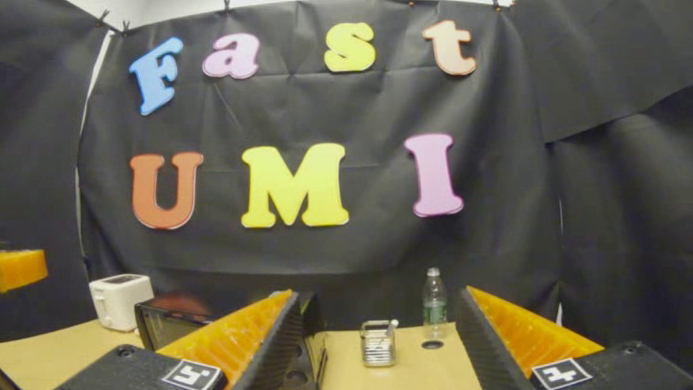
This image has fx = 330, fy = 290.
1. From where this photo was taken, how far away is the spot at 411,27? Report lengths in mm. Reply in plain English.
The camera depth at the spot at 411,27 is 1162mm.
2. From where this photo was taken, how far away is the spot at 230,49? Report lengths in mm. Reply in plain English.
The camera depth at the spot at 230,49 is 1166mm.
3. From where this photo was taken, how far away is the spot at 592,247? Report lengths in mm. Reply in plain English.
The camera depth at the spot at 592,247 is 741mm.
4. From where this photo was taken, how far away is the spot at 547,49? Report lengths in mm. Reply in plain English.
The camera depth at the spot at 547,49 is 893mm.
5. From where this photo was taken, how far away is the spot at 600,198? Report lengths in mm. Reply in plain English.
The camera depth at the spot at 600,198 is 715mm.
6. From where this photo was taken, how far away is the spot at 170,286? Report lengths in mm. Reply in plain English.
The camera depth at the spot at 170,286 is 1011mm.
7. how far away is the spot at 524,20 from the camera in this shot
Report lengths in mm. Reply in plain English.
The picture puts the spot at 524,20 at a depth of 997mm.
